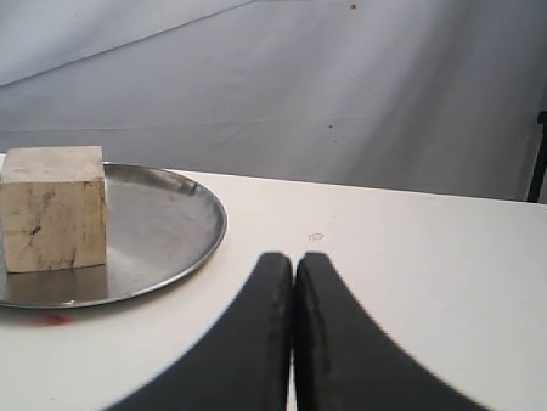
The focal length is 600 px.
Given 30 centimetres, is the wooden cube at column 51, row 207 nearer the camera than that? Nope.
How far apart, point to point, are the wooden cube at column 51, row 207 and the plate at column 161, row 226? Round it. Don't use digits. Twelve centimetres.
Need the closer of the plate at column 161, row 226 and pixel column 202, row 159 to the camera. The plate at column 161, row 226.
